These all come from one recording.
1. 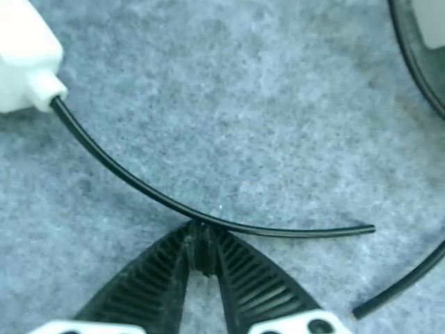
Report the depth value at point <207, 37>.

0.125m

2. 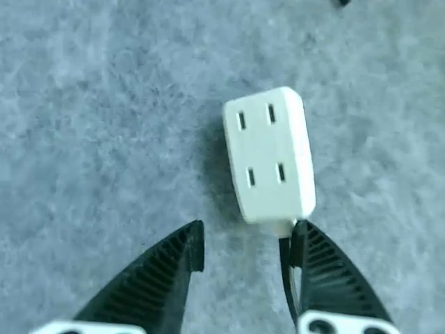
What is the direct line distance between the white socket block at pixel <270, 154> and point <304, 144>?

0.013m

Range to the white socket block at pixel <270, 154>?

0.118m

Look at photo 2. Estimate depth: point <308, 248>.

0.107m

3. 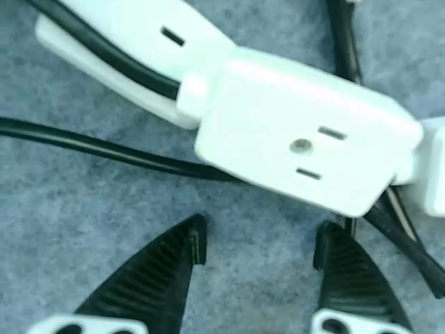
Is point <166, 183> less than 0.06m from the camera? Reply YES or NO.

NO

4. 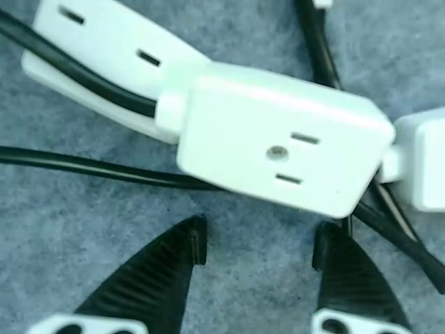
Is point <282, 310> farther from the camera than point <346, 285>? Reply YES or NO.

YES

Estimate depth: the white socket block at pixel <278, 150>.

0.090m

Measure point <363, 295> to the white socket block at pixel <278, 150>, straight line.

0.046m

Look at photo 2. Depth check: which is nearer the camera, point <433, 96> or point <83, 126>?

point <83, 126>

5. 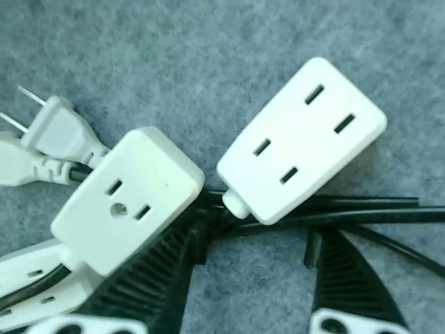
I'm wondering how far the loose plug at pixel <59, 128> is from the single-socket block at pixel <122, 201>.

0.064m

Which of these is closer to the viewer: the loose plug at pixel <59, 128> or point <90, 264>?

point <90, 264>

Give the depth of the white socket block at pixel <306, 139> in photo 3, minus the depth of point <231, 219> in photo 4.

-0.048m

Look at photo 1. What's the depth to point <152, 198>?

0.118m

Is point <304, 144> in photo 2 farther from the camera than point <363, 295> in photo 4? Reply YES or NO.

YES

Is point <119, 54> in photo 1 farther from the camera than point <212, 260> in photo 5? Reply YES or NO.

NO

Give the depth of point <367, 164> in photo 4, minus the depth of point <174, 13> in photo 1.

-0.036m

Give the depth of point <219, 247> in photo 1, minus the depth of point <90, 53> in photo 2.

-0.024m

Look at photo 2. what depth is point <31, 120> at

0.127m

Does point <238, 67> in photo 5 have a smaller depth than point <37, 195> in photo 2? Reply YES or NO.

NO

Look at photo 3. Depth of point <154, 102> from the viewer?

0.102m

